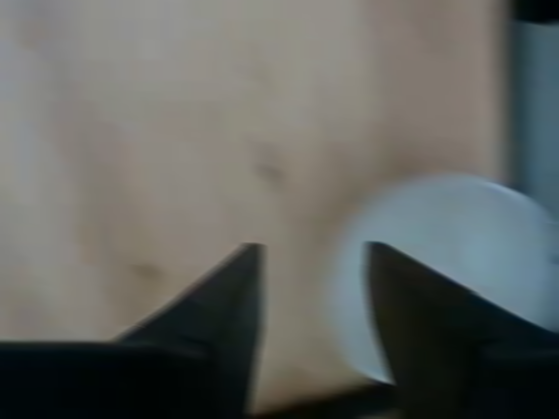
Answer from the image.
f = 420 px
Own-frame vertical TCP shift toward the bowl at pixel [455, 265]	Down.
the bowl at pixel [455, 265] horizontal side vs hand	Right.
